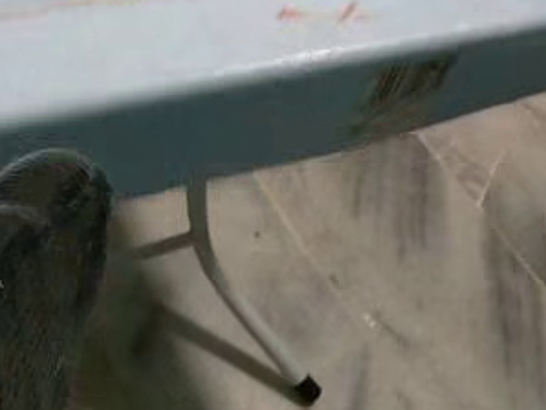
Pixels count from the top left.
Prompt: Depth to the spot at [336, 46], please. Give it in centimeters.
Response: Roughly 18.8 centimeters.

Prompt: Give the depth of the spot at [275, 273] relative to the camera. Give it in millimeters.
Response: Roughly 1064 millimeters.

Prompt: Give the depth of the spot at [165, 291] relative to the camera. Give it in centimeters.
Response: Roughly 100.2 centimeters.

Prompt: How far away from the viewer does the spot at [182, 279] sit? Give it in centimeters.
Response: Roughly 101.9 centimeters.

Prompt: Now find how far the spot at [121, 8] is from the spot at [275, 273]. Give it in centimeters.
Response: Roughly 90.2 centimeters.

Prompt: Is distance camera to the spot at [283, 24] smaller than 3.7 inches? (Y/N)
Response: N.

